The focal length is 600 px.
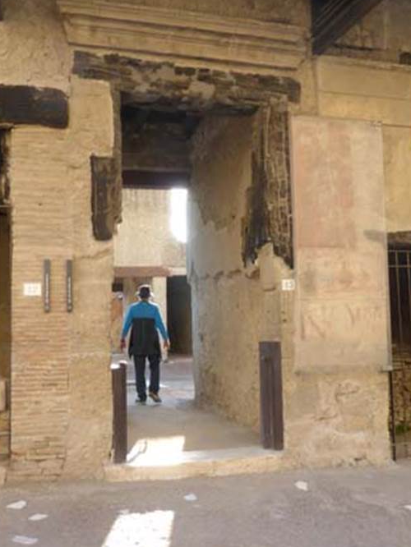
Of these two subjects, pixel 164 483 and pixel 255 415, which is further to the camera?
pixel 255 415

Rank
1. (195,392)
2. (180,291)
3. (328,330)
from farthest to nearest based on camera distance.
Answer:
1. (180,291)
2. (195,392)
3. (328,330)

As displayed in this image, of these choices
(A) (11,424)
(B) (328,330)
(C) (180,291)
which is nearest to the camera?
(A) (11,424)

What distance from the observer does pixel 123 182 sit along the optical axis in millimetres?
8604

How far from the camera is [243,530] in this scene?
12.7 ft

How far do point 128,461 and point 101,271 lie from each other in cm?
164

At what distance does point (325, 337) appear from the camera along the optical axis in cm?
568

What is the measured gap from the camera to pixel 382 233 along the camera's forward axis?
5931mm

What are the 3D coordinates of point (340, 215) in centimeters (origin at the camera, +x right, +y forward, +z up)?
(130, 581, 56)

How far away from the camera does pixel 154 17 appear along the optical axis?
17.5 feet

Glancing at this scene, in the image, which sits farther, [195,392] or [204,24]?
[195,392]

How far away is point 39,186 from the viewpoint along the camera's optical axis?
505cm

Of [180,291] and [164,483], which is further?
[180,291]

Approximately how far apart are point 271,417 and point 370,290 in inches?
61.1

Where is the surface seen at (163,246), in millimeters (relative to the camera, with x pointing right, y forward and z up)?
(-1484, 21331, 952)

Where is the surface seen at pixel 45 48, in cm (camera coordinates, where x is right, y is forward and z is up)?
(-139, 515, 196)

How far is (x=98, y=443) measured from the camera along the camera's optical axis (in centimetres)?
500

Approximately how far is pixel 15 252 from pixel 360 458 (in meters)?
3.67

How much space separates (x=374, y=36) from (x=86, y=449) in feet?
16.1

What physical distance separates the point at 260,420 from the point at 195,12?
394 cm

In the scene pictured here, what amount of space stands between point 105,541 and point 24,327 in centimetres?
195

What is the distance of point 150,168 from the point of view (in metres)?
8.15

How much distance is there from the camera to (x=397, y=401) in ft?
28.3
